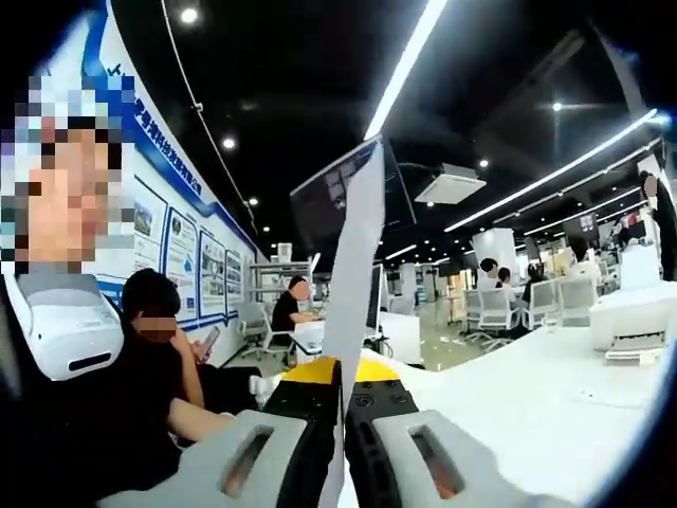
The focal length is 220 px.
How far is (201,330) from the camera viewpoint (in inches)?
85.87

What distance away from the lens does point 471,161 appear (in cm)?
279.6

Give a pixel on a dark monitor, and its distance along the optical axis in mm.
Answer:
[323,201], 960 mm

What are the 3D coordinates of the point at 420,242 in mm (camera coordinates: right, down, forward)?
(2099, -357, 5478)

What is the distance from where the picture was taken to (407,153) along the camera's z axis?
2.779 metres

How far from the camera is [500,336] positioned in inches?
98.81

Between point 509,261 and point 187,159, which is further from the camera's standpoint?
point 509,261

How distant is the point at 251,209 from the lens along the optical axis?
409.8 centimetres

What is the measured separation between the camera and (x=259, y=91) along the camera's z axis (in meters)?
1.680

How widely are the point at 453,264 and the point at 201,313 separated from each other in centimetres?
479.8

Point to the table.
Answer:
(529, 397)

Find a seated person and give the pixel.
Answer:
[158, 370]

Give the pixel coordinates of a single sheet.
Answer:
[358,275]

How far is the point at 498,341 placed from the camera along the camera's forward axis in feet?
7.951

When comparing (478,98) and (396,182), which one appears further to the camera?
(478,98)

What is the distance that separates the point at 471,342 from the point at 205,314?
405.3cm

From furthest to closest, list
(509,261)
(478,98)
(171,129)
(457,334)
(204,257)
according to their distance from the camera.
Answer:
(509,261) > (457,334) > (204,257) > (478,98) > (171,129)

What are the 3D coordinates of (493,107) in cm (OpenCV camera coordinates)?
(182.6, -176.6, 170.4)

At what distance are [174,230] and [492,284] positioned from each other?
4.019m

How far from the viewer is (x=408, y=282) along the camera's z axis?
563.6cm

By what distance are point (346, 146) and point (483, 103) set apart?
1878 mm
